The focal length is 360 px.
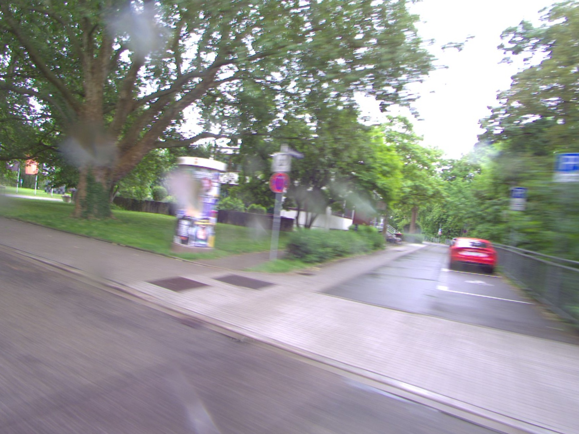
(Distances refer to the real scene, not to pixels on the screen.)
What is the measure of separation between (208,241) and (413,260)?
1213cm

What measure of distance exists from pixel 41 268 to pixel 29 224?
831 cm

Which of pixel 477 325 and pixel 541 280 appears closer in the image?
pixel 477 325

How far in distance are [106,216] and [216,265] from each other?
882cm

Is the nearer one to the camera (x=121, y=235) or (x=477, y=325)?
(x=477, y=325)

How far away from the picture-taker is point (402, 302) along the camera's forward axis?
25.1 ft

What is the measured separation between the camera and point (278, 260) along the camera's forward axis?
1249cm

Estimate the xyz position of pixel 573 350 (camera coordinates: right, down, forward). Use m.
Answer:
(4.32, 1.96, 5.60)

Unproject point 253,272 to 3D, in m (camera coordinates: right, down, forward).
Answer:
(-0.98, 1.44, 9.44)

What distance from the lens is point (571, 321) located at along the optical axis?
6.93 meters

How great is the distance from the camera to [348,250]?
17.6 metres

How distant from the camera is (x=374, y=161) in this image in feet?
74.1

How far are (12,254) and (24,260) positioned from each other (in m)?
0.78

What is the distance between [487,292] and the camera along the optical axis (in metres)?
10.3

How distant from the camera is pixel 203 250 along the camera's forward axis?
1069 cm

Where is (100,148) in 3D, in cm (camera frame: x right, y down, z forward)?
(-811, -283, 1505)

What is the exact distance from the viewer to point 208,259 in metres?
10.5

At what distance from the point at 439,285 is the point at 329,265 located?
401 centimetres

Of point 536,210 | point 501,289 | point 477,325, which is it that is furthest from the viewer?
point 536,210

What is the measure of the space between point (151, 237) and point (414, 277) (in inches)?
371

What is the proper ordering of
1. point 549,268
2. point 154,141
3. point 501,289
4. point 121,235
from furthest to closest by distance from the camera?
point 154,141
point 121,235
point 501,289
point 549,268

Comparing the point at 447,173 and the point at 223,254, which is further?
the point at 447,173

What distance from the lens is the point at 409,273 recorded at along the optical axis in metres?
12.9
